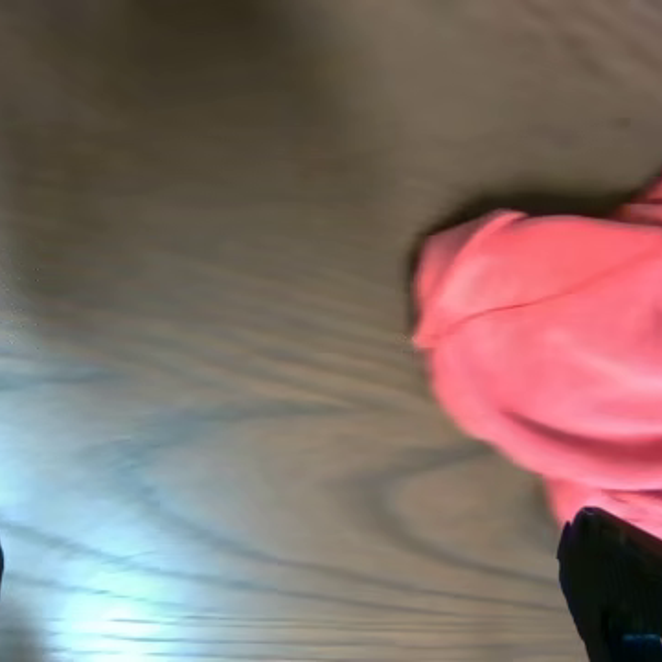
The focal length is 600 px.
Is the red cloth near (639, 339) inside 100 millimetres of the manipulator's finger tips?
No

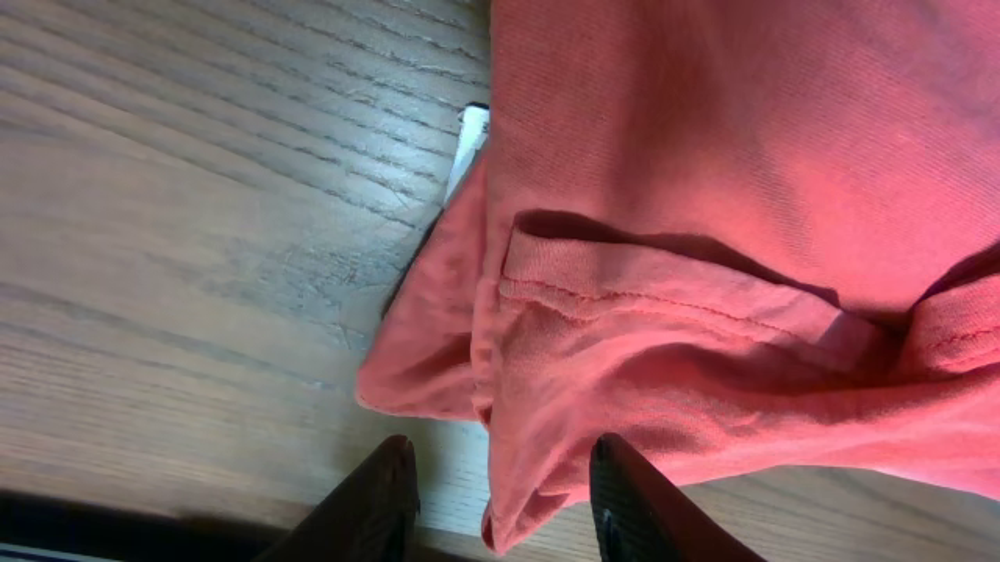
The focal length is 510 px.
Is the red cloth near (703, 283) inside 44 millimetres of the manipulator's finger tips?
No

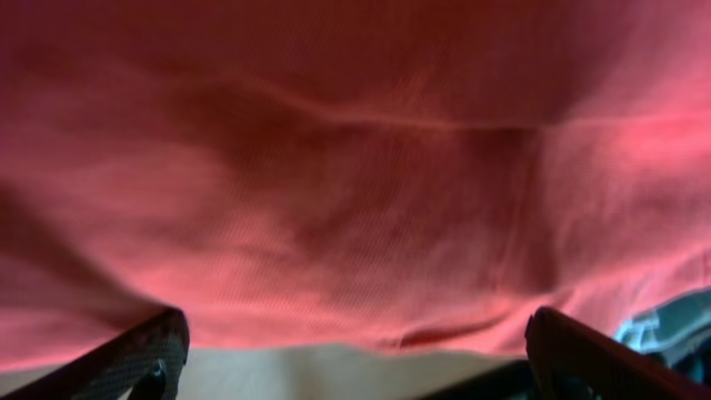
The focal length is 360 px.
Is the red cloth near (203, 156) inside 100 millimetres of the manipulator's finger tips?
Yes

